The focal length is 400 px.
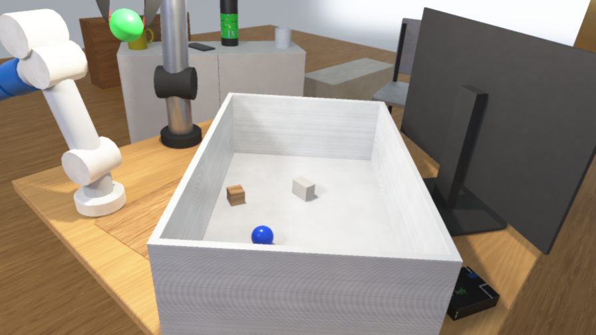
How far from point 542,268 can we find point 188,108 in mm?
1657

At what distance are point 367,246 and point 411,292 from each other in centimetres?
24.9

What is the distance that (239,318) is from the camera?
1.857ft

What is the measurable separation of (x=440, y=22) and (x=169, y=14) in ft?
2.13

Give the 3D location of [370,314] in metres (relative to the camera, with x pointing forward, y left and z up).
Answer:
(0.556, -0.101, -0.205)

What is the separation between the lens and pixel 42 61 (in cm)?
69.0

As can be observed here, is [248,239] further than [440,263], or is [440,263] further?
[248,239]

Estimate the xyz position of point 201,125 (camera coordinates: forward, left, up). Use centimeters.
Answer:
(126.0, 30.5, 13.1)

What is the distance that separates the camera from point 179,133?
1114 mm

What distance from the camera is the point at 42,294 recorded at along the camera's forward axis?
4.915 feet

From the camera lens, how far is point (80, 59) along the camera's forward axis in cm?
74.6

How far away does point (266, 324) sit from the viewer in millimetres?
570

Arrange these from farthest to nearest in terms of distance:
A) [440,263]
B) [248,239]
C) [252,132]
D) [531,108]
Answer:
[252,132] > [248,239] > [531,108] > [440,263]

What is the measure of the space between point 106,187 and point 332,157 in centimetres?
56.8

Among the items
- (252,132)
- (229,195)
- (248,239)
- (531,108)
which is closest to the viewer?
(531,108)

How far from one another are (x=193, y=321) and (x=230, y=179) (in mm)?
445

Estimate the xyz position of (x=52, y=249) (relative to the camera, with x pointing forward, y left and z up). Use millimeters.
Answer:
(1714, 1053, -352)

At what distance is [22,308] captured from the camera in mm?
1438

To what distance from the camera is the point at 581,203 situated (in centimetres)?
227.6

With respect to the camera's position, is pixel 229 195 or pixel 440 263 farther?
pixel 229 195

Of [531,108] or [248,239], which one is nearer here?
[531,108]

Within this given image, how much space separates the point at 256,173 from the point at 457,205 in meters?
0.49

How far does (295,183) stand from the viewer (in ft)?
3.01
